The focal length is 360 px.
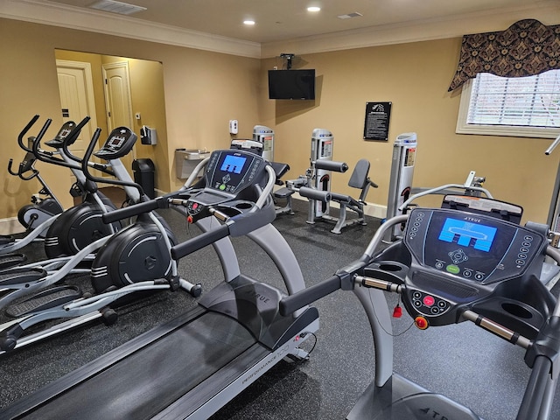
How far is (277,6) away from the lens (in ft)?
13.2

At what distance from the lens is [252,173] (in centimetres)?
224

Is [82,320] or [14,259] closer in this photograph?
[82,320]

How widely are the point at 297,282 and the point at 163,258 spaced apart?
132cm

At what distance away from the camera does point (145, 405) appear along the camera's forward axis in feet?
5.77

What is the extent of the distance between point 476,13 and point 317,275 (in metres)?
3.48

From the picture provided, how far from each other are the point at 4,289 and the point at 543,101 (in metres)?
5.32

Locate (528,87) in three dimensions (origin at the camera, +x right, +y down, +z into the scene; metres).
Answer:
(2.78, -1.36, 4.06)

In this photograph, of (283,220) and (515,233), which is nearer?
(515,233)

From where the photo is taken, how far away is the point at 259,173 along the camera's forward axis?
88.0 inches

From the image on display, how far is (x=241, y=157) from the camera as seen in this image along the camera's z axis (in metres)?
2.34

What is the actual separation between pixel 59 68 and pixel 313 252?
213 inches

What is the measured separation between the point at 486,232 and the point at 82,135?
688cm

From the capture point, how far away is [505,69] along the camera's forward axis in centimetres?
405

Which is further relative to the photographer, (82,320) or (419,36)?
(419,36)

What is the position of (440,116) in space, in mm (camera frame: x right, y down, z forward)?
(2072, -1203, 4703)

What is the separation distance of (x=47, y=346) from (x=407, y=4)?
449 cm

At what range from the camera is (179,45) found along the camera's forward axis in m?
5.50

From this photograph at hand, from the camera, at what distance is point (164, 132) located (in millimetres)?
5727

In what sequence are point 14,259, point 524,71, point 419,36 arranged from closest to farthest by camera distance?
point 14,259 → point 524,71 → point 419,36

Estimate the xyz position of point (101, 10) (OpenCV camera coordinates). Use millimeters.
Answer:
(-2185, -2441, 4449)

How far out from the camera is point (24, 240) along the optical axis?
3285mm

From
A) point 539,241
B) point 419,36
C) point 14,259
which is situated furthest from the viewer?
point 419,36
